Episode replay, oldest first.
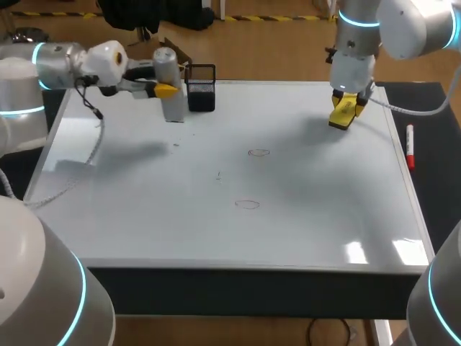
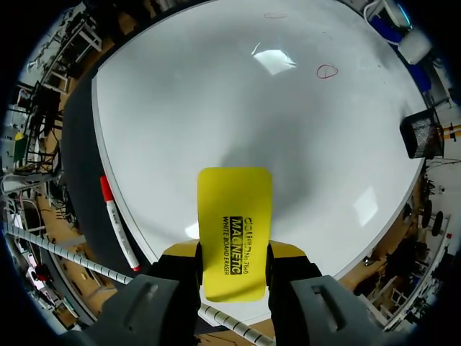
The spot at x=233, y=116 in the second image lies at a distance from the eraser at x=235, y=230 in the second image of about 4.7 inches.
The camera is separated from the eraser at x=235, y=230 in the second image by 3.5 inches.
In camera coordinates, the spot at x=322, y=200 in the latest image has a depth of 6.0 inches.
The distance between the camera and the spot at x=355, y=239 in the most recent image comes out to 5.9 inches.
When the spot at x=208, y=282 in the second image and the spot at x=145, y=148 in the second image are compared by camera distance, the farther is the spot at x=145, y=148 in the second image.
